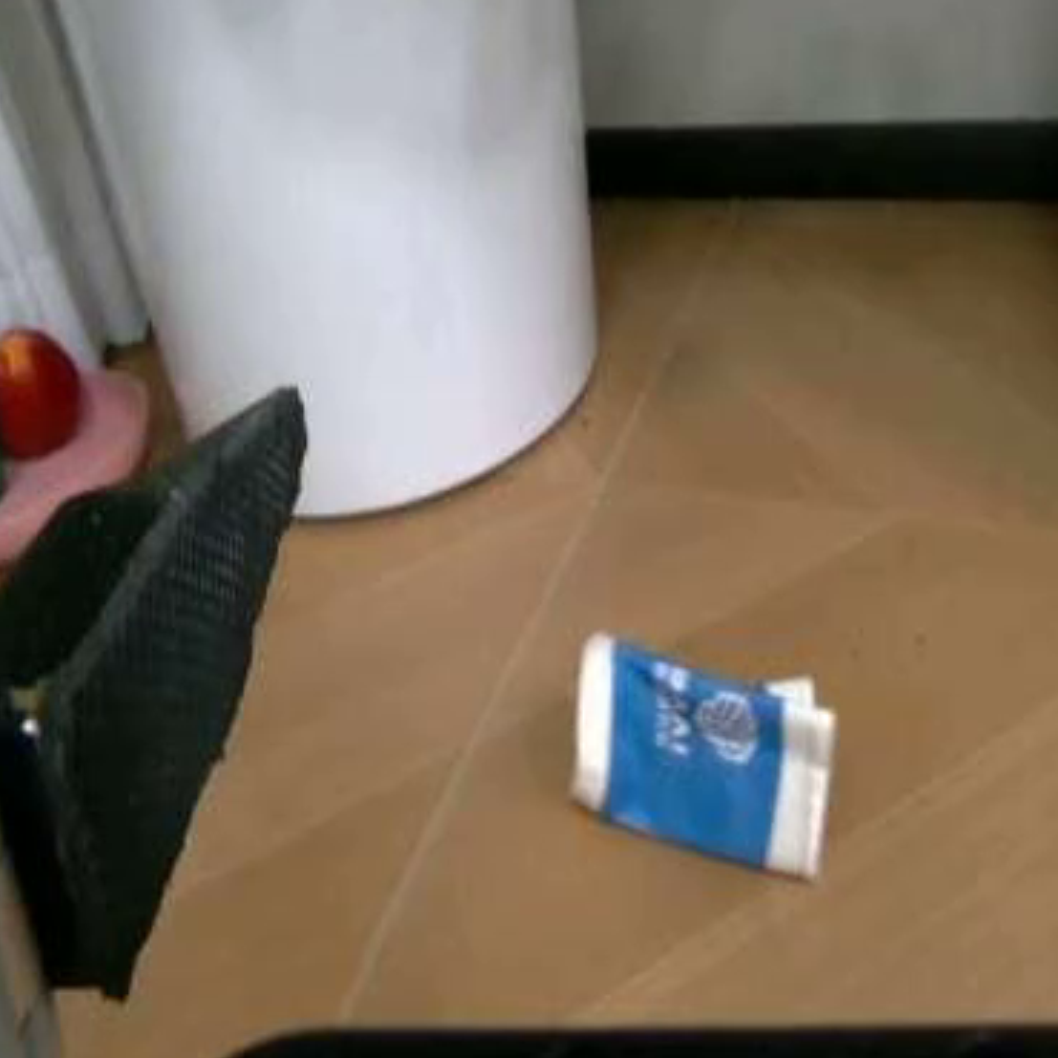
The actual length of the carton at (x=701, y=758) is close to 11.5 cm.
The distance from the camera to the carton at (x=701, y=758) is 41.7 cm.
